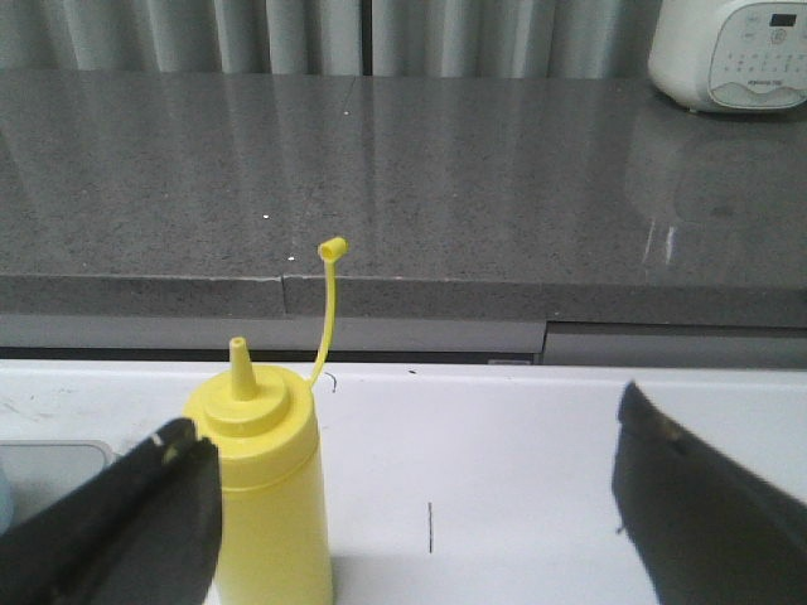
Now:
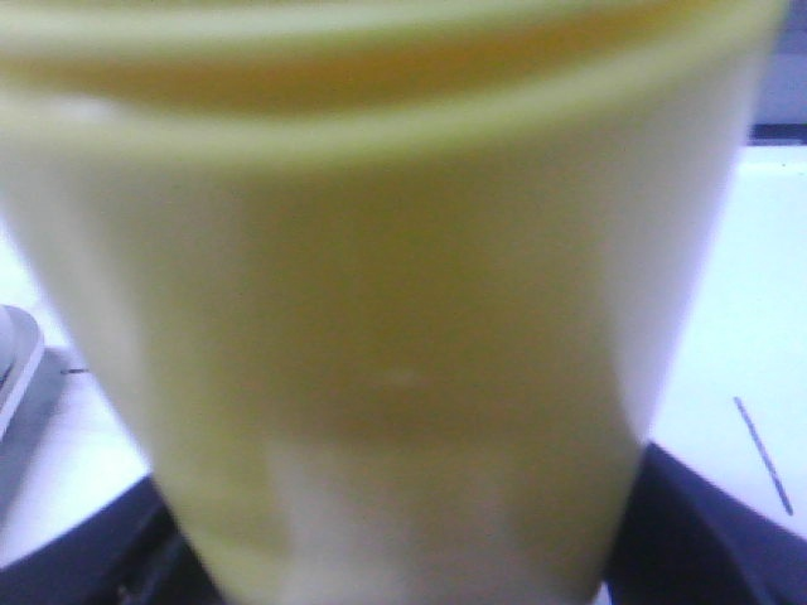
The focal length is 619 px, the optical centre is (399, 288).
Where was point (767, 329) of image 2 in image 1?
[463, 470]
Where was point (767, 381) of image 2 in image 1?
[451, 496]
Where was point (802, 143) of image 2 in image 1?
[536, 360]
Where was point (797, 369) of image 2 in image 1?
[467, 491]
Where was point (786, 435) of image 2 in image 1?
[448, 521]
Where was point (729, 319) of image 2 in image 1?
[448, 464]
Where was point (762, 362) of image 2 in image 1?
[453, 486]
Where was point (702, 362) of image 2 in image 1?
[426, 486]
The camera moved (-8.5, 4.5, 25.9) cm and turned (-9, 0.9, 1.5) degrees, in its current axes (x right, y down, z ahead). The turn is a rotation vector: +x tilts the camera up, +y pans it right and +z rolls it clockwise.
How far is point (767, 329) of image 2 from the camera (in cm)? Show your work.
In image 1: (463, 470)
Lens distortion: small
With the camera's turn undone = (463, 470) rotated by (9, -0.9, -1.5) degrees = (455, 367)
Disparity in x = 455 − 767 = -312 px
Pixels from centre = 455 − 399 = 56 px
Depth = (focal length × move right − pixels from centre × move ahead) / disparity = (619 × (-8.5) − 56 × 25.9) / (-312) = (-5261.5 − 1450.4) / (-312) = -6711.9 / (-312) = 21.5 cm
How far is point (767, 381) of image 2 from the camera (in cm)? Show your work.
In image 1: (451, 496)
Lens distortion: small
With the camera's turn undone = (451, 496) rotated by (9, -0.9, -1.5) degrees = (443, 391)
Disparity in x = 443 − 767 = -324 px
Pixels from centre = 443 − 399 = 44 px
Depth = (focal length × move right − pixels from centre × move ahead) / disparity = (619 × (-8.5) − 44 × 25.9) / (-324) = (-5261.5 − 1139.6) / (-324) = -6401.1 / (-324) = 19.8 cm
